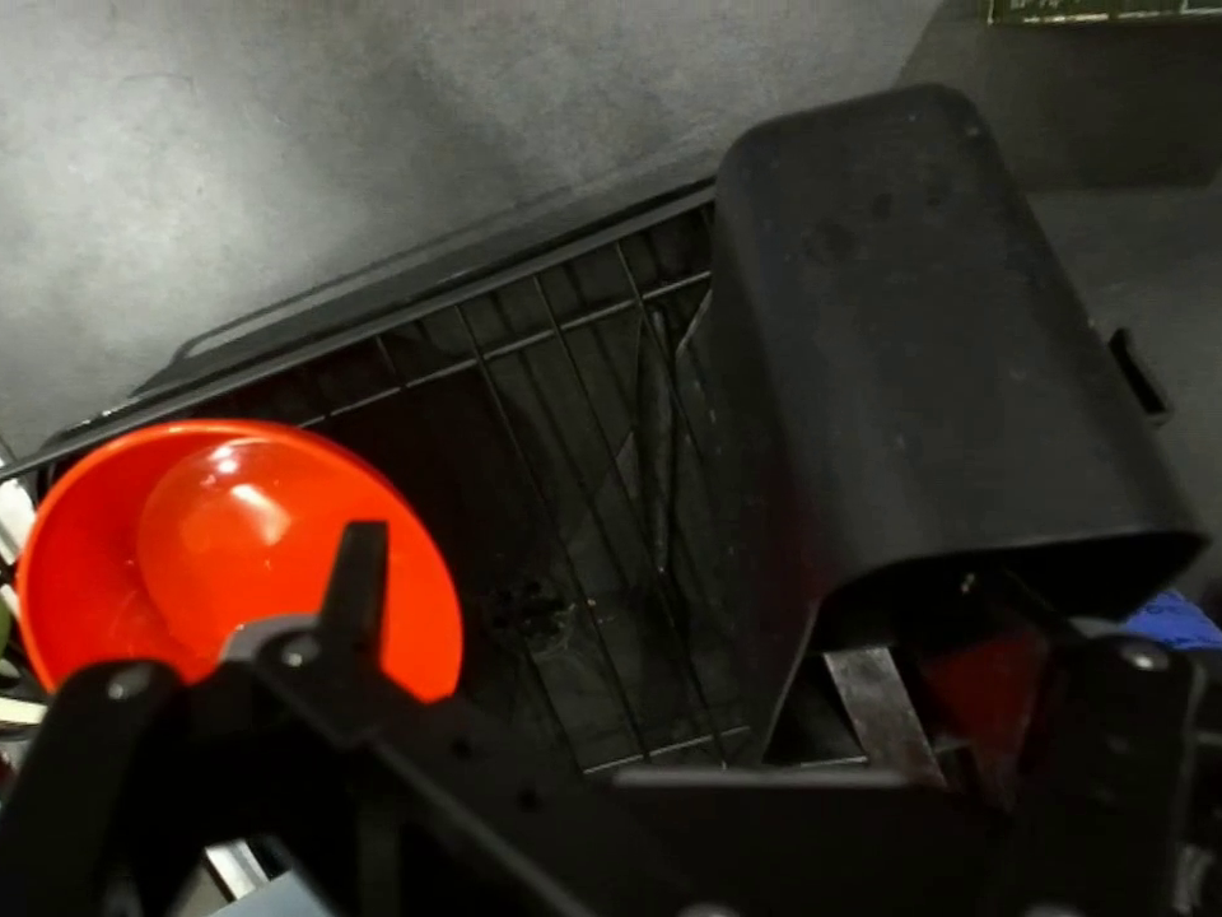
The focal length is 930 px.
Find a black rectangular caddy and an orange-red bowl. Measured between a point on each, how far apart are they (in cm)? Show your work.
Black rectangular caddy: at (934, 358), depth ≈ 14.5 cm
Orange-red bowl: at (206, 547), depth ≈ 33.4 cm
Difference across the image ≈ 17.4 cm
Depth difference = 33.4 - 14.5 = 18.9 cm
Total distance = √(difference across the image² + depth difference²) = √(17.4² + 18.9²) = 25.7 cm
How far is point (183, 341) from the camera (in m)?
0.358
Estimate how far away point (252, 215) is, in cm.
33.9
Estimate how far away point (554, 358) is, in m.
0.327
